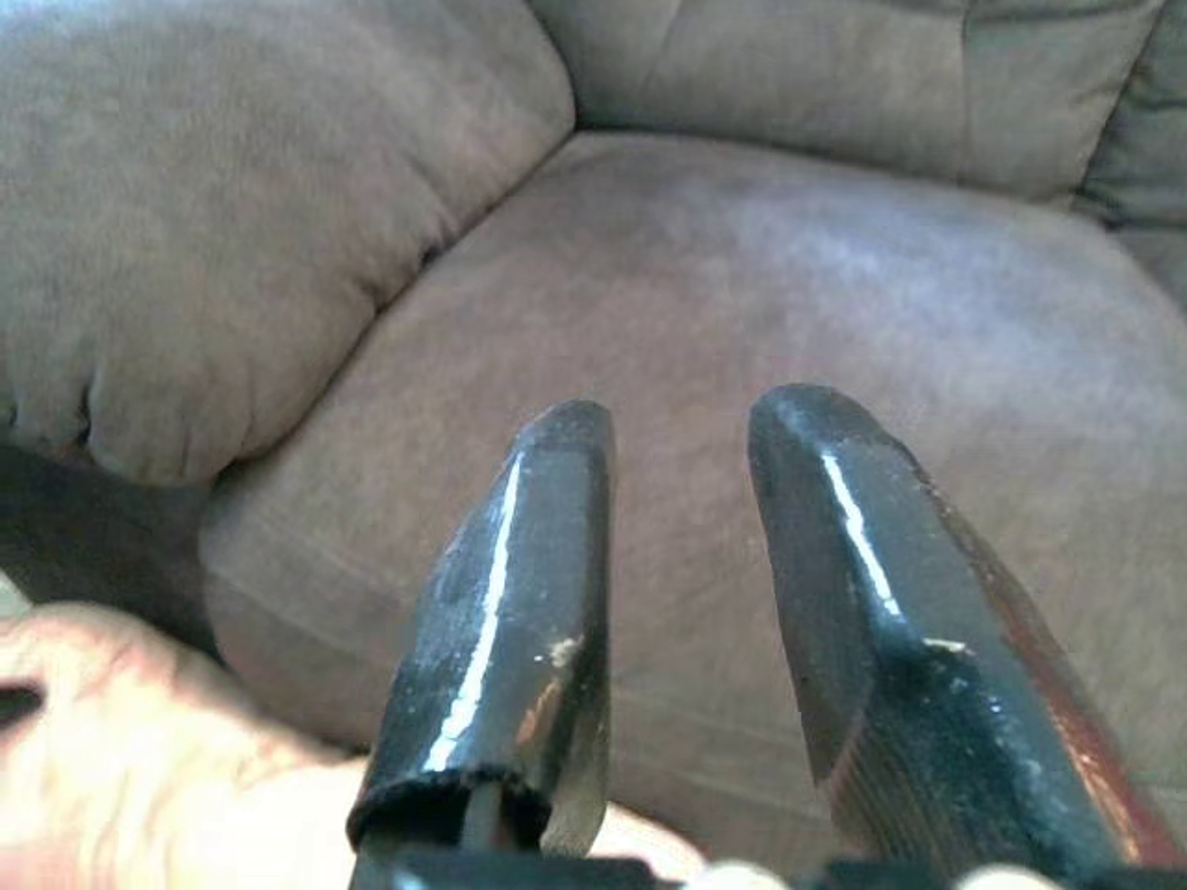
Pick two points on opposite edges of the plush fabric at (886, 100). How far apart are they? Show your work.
True span ≈ 44.3 cm
Opposite edges: (579, 100), (1113, 100)
Span in pixels = 1113 - 579 = 534 px
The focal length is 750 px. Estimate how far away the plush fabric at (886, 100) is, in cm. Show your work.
Depth = focal length * true span / span in pixels = 750 * 44.3 / 534 = 62.2 cm
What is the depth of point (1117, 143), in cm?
61.9
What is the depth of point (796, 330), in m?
0.397
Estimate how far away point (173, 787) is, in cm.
36.3
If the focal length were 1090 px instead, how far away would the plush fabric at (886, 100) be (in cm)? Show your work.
Depth = focal length * true span / span in pixels = 1090 * 44.3 / 534 = 90.4 cm
